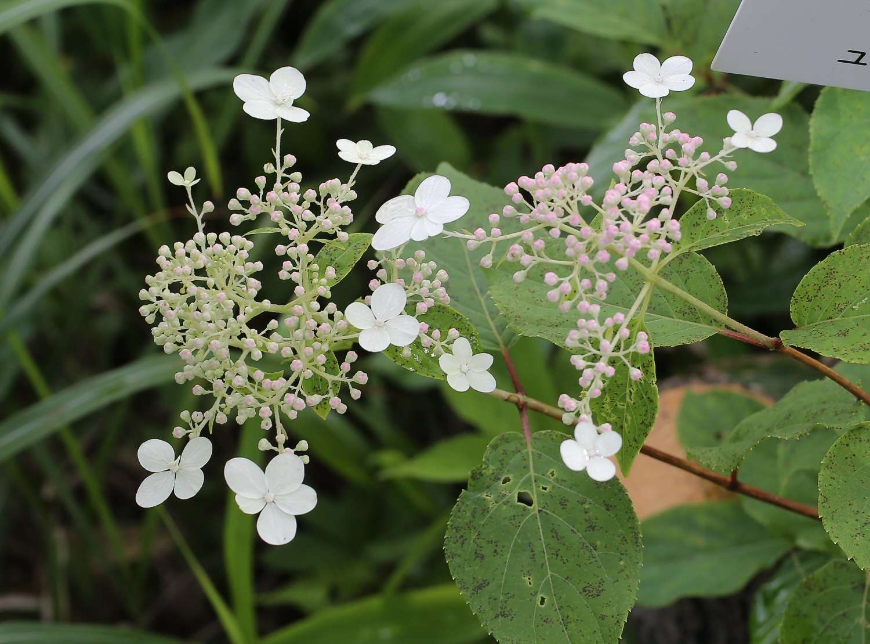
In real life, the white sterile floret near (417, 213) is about 2.7 centimetres long.
